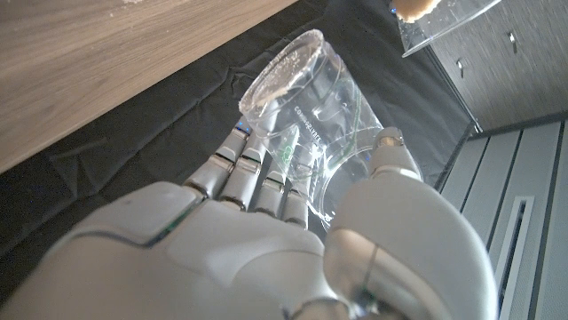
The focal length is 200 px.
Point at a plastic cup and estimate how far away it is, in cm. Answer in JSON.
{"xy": [304, 108], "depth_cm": 10.1}
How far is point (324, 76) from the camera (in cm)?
9.4
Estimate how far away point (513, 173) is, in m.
1.530
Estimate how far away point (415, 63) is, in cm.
85.0
